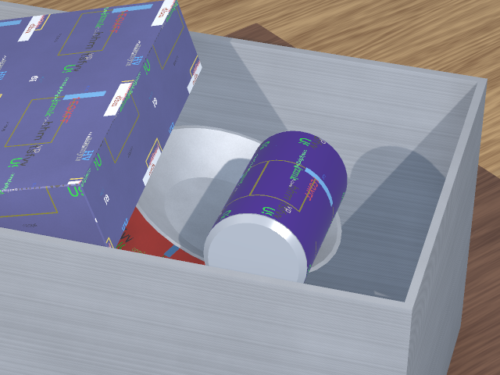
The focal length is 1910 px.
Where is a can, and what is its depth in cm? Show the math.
Location: (280, 208)
Endpoints: (235, 188), (326, 230)
Size in the image = √((326 - 235)² + (230 - 188)²) = 100 px
Actual size ≈ 6.4 cm
Depth = focal length · actual size / size in the image = 1910 · 6.4 / 100 = 122.2 cm
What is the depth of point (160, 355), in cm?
117.5
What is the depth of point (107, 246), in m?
1.175
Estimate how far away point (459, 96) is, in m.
1.314
